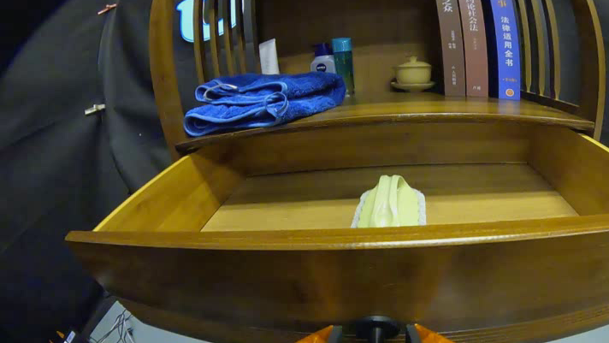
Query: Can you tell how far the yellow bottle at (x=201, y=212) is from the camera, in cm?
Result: I can't find the yellow bottle in this picture.
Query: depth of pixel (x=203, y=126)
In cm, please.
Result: Relative to the camera, pixel (x=203, y=126) sits at a depth of 35.2 cm.
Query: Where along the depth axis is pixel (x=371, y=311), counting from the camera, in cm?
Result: Seen from the camera, pixel (x=371, y=311) lies at a depth of 11.4 cm.
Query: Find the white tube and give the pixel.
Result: (x=269, y=57)
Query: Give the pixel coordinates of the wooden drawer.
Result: (x=387, y=276)
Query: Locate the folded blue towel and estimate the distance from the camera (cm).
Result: (x=262, y=98), 32.7 cm
